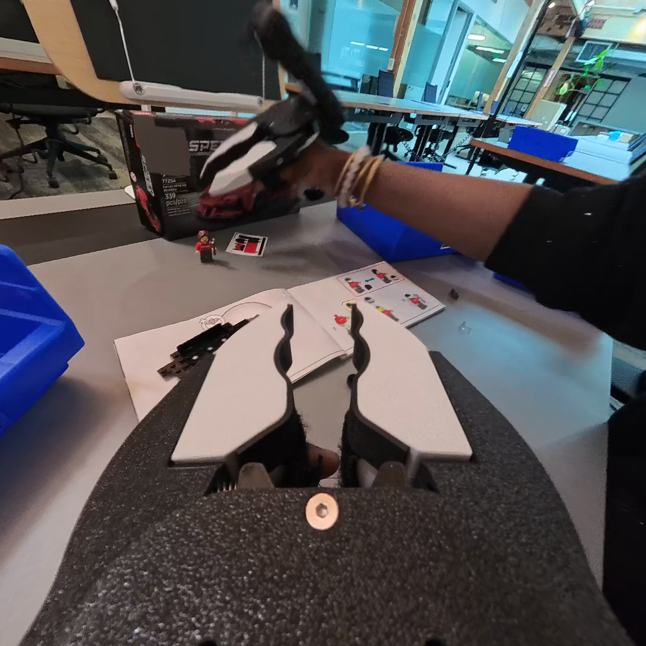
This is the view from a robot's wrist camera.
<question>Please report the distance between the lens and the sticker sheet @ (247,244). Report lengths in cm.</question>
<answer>42.6 cm</answer>
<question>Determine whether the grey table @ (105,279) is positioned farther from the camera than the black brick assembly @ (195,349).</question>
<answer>yes</answer>
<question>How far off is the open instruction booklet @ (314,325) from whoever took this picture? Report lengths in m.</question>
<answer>0.313 m</answer>
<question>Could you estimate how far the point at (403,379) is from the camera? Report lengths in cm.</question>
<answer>8.3 cm</answer>
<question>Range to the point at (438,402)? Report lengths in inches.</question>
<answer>3.0 in</answer>
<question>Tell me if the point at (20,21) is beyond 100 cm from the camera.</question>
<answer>yes</answer>
